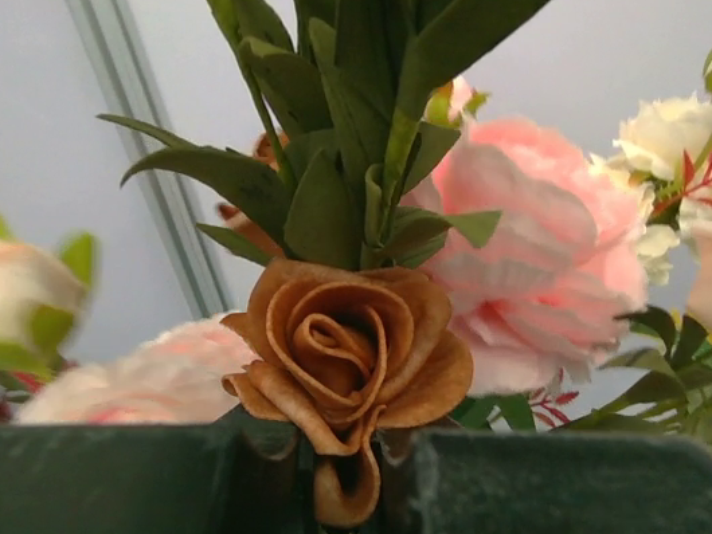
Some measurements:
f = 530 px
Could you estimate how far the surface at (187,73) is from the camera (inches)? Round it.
Looks like 17 inches.
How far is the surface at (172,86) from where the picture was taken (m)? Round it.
It's 0.43 metres away.
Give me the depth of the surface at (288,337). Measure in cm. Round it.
I'd say 9 centimetres.
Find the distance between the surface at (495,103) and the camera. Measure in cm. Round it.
The depth is 40 centimetres.
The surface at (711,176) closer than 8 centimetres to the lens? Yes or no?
no
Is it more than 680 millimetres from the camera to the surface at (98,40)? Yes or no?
no
